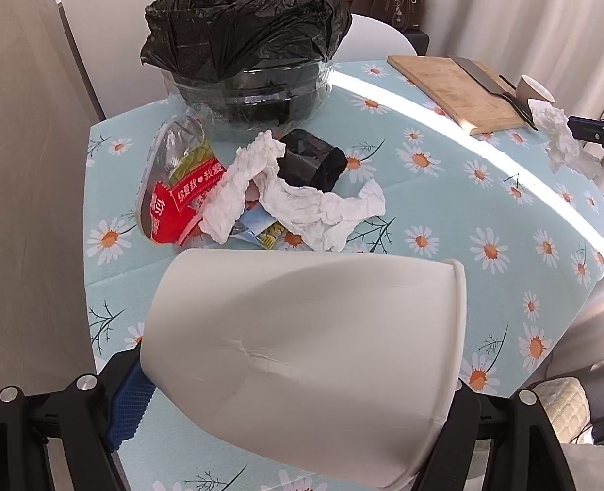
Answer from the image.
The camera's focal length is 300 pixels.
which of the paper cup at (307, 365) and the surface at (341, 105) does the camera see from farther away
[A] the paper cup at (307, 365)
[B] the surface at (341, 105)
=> B
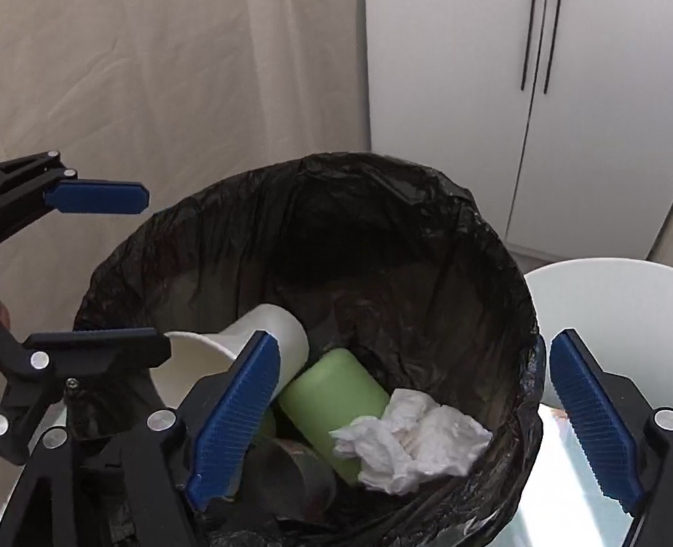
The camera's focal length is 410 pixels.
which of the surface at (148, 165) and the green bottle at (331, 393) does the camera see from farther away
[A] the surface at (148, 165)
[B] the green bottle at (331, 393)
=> A
